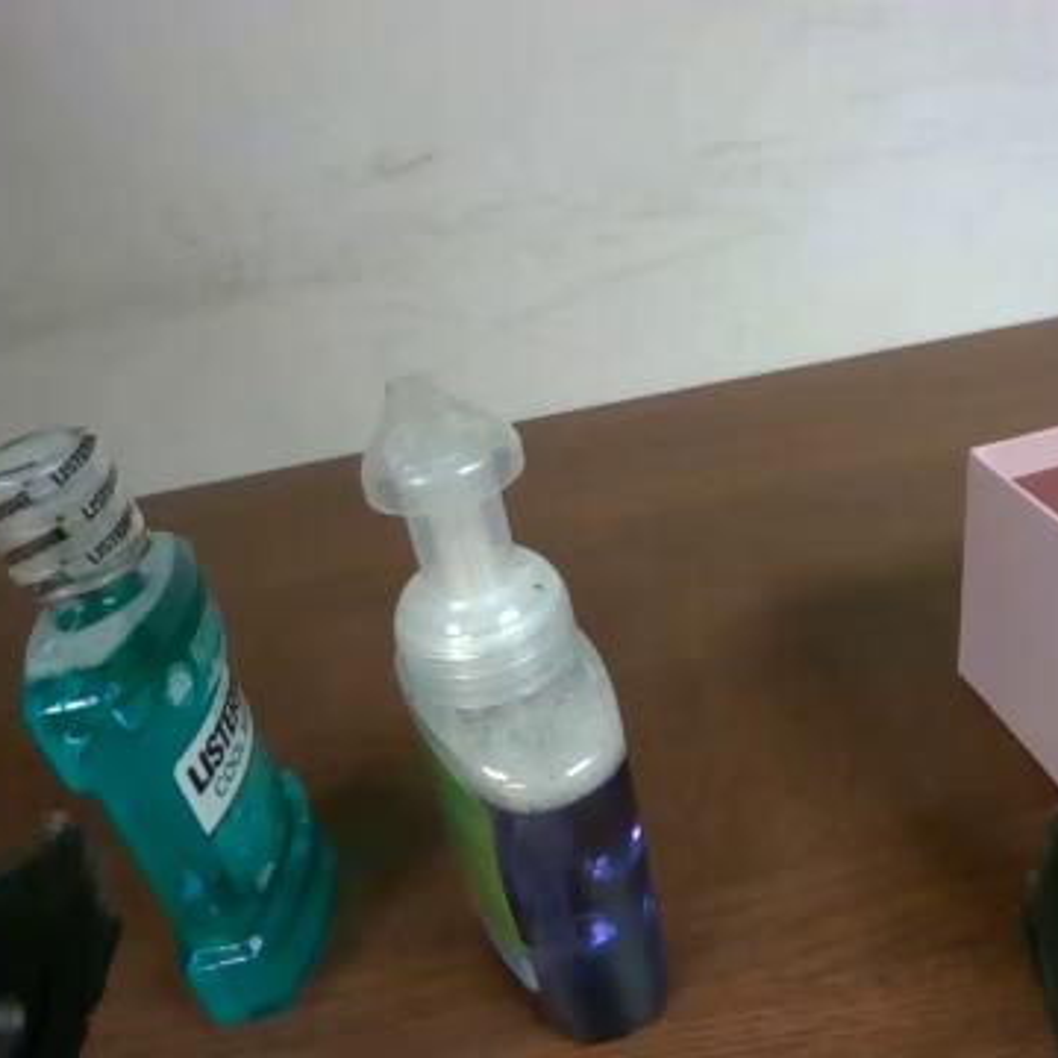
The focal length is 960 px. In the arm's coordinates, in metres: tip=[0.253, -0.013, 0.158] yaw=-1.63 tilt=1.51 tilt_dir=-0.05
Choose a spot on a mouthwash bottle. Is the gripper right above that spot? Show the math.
Mouthwash bottle: pixel (139, 715)
Spot straight below the gripper: below the picture
Offset right in the picture ≈ -0.117 m
Offset up in the picture ≈ 0.111 m
Picture right, in the arm's axes = (cos(yaw), sin(yaw)) = (cos(-1.63), sin(-1.63)) = (-0.059, -0.998)
Picture up, in the arm's axes = (-sin(yaw), cos(yaw)) = (0.998, -0.059)
Move = offset right × picture right + offset up × picture up = -0.117 × (-0.059, -0.998) + 0.111 × (0.998, -0.059) = (0.118, 0.110) m
Target = tip + move = (0.253, -0.013) + (0.118, 0.110) = (0.371, 0.097) m
Distance to move = √(0.118² + 0.110²) = 0.161 m
Lined up (within 0.02 m)? 0.161 ≥ 0.02, so no
